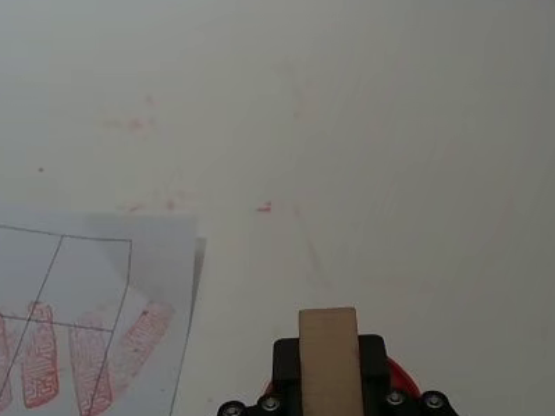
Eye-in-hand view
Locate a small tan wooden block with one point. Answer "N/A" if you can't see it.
(328, 404)

